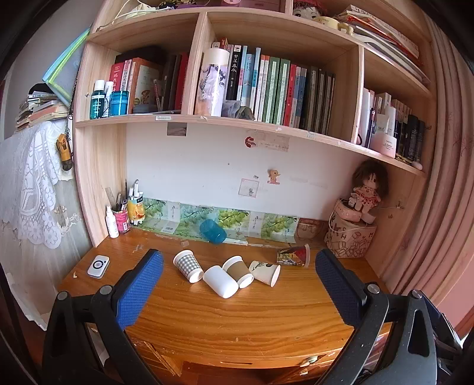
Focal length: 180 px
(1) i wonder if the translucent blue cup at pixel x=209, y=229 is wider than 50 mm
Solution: yes
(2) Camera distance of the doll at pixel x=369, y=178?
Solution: 590 mm
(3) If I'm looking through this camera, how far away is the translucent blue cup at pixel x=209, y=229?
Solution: 689 mm
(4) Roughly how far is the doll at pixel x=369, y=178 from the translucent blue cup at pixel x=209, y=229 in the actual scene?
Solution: 676 mm
